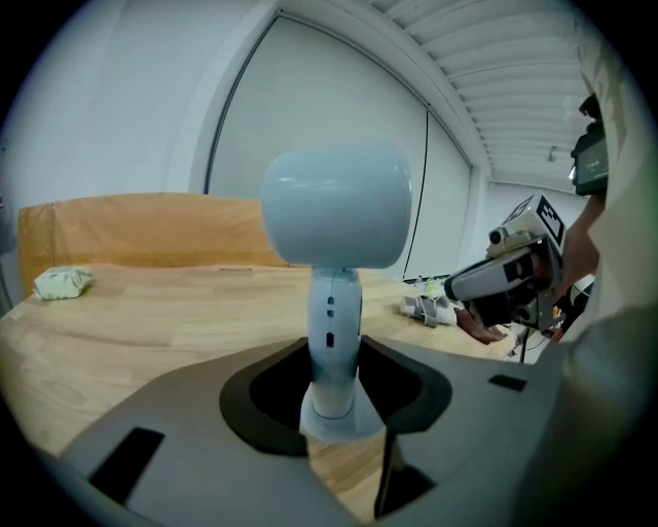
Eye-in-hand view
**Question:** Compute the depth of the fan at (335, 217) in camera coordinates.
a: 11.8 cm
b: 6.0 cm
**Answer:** b: 6.0 cm

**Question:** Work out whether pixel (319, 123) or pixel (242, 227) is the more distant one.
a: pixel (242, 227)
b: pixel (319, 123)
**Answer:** b: pixel (319, 123)

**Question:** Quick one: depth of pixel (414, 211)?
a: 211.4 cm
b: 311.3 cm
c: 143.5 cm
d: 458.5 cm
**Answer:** c: 143.5 cm

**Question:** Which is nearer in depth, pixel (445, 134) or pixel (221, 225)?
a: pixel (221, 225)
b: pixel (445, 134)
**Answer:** a: pixel (221, 225)

